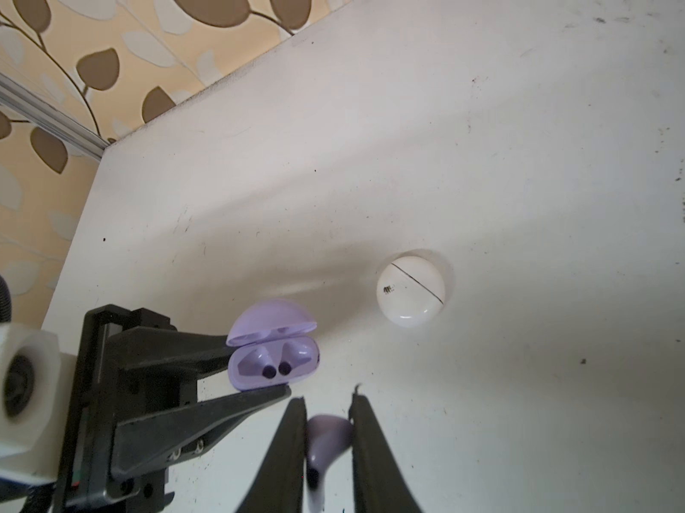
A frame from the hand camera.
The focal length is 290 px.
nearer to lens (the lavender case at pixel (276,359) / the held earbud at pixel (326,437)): The held earbud.
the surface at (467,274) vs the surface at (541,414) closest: The surface at (541,414).
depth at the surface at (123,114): 571 millimeters.
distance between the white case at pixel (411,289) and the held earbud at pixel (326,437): 141 millimeters.
